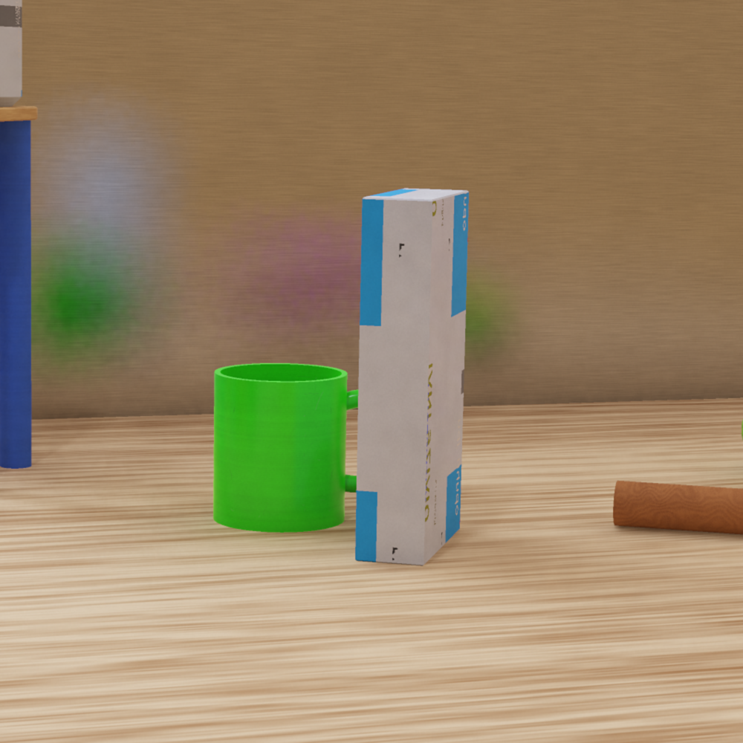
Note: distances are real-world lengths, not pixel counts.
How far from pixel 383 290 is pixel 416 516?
11.5 cm

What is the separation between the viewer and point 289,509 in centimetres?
114.1

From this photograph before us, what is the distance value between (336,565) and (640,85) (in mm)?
647

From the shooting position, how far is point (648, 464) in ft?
4.473

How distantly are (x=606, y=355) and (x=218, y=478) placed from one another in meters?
0.531

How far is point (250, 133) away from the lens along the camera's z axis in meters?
1.506

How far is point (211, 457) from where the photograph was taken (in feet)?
4.455

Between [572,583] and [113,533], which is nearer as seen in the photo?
[572,583]

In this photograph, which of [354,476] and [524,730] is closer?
[524,730]

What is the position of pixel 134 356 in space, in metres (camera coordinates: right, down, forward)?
(-0.168, -0.011, 1.503)

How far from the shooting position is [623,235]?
1.605m

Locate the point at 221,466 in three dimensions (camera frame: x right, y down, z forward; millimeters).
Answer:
(-82, 52, 1154)

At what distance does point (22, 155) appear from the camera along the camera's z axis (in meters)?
1.281

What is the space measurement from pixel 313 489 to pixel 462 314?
0.406 ft

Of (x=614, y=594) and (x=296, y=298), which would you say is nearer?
(x=614, y=594)

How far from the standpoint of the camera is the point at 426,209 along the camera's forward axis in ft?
3.430

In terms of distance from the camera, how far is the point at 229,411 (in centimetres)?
114.4

